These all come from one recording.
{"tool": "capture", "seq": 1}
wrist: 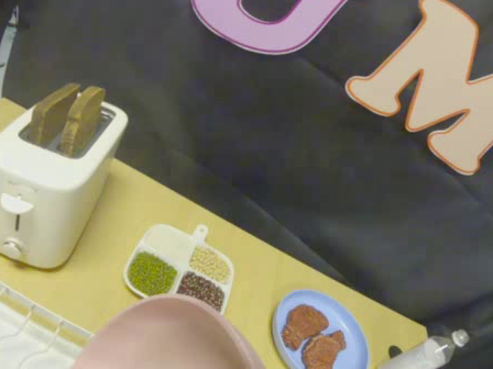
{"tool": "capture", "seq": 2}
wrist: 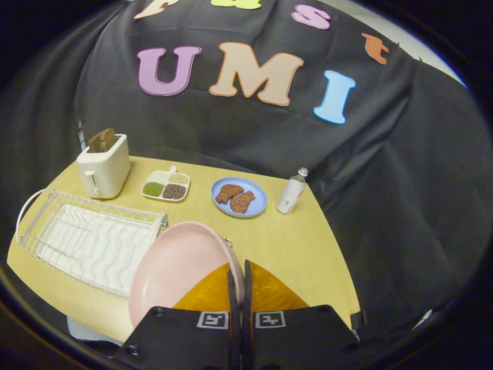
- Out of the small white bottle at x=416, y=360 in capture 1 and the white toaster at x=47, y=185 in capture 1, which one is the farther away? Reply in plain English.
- The small white bottle is farther.
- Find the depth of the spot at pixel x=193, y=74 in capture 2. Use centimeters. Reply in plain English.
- About 61 centimetres from the camera.
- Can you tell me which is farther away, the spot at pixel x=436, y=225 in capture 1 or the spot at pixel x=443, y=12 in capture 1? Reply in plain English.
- It would be the spot at pixel x=436, y=225 in capture 1.
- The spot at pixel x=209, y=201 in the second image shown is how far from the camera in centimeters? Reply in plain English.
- The spot at pixel x=209, y=201 in the second image shown sits about 61 centimetres away.
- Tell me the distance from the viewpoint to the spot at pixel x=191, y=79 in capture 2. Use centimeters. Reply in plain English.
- The camera is 63 centimetres from the spot at pixel x=191, y=79 in capture 2.
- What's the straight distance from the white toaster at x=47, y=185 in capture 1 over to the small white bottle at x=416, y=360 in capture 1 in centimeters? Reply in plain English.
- Estimated: 62 centimetres.
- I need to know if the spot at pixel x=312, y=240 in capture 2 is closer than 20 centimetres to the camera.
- no
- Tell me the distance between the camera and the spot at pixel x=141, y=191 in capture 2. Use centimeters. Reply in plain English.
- 56 centimetres or so.
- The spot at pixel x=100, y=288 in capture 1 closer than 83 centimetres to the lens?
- yes
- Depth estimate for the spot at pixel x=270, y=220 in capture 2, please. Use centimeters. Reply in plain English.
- I'd estimate 60 centimetres.
